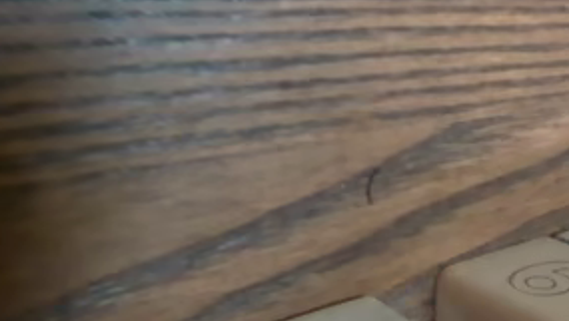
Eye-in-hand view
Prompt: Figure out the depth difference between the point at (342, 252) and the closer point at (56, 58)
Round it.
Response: 2 cm.

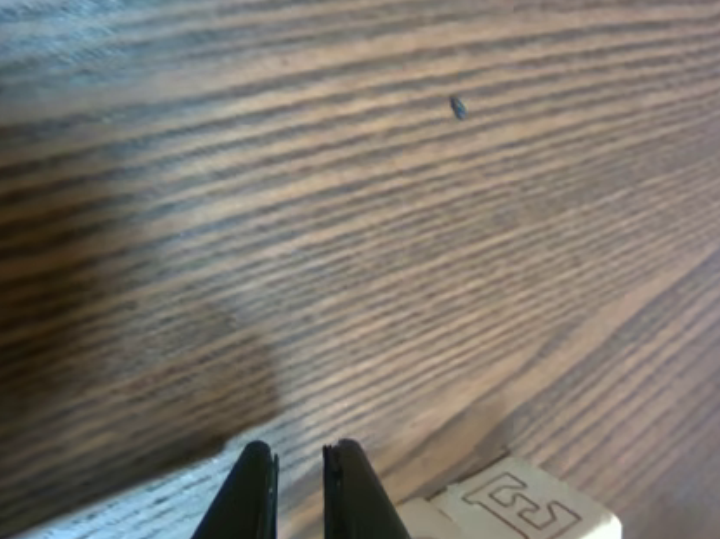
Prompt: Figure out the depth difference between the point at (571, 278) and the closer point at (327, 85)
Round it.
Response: 5 cm.

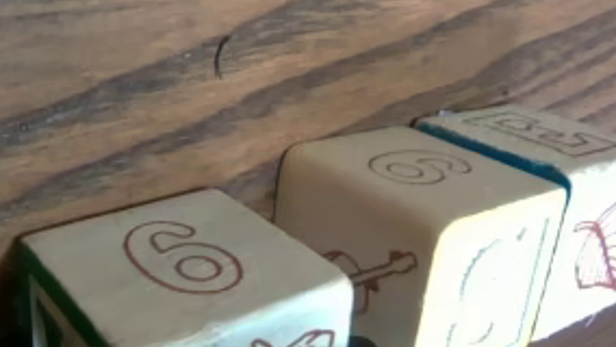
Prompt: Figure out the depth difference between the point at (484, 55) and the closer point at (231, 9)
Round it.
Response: 4 cm.

